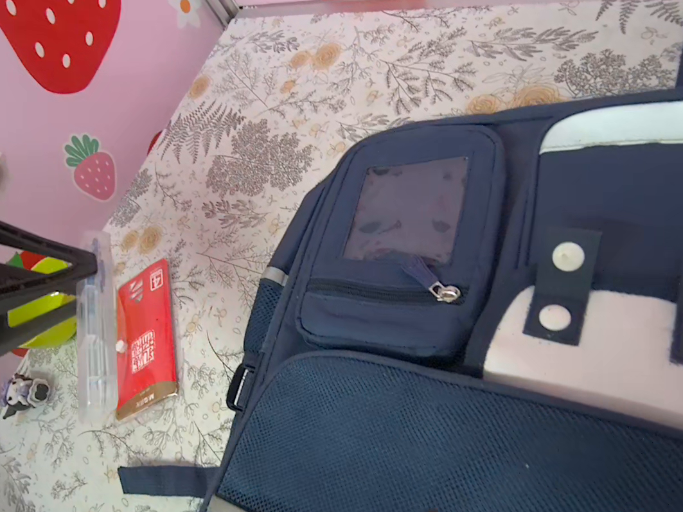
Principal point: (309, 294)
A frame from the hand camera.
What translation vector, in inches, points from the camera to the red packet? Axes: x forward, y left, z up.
(19.4, 7.3, -0.7)
